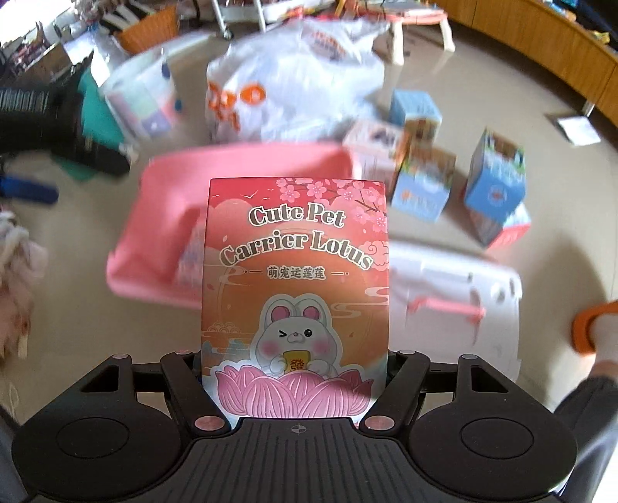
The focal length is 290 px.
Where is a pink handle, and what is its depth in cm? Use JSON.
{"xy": [475, 313], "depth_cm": 35.3}
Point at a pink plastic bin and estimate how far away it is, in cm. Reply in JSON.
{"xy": [172, 196], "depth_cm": 38.2}
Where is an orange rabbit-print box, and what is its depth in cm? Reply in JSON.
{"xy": [294, 301], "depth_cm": 9.5}
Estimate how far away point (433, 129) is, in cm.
42.8
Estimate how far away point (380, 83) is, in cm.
45.7
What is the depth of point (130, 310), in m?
0.429
